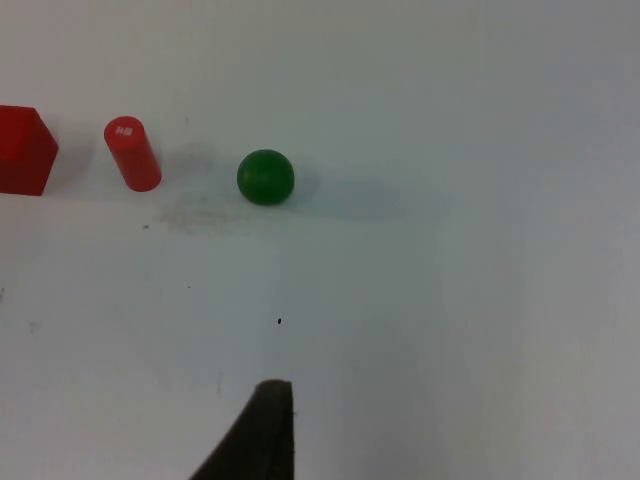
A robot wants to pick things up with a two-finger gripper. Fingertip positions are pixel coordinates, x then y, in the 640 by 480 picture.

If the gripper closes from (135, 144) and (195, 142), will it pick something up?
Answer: No

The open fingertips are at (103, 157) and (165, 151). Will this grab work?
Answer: Yes

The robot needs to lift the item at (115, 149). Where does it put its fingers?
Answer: [[101, 168], [165, 146]]

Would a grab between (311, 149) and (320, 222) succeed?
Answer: No

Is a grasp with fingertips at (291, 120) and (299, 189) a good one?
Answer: No

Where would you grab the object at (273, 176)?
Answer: [[226, 185], [306, 178]]

